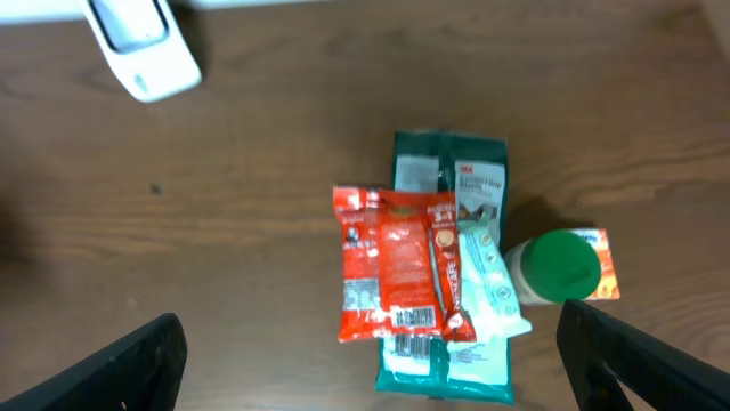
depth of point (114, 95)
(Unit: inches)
18.9 inches
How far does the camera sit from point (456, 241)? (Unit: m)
0.380 meters
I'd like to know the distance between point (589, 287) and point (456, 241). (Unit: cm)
12.4 centimeters
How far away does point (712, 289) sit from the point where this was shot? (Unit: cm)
41.7 centimeters
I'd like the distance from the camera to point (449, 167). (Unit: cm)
44.1 centimeters
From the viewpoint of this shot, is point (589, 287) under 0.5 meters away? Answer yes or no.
yes
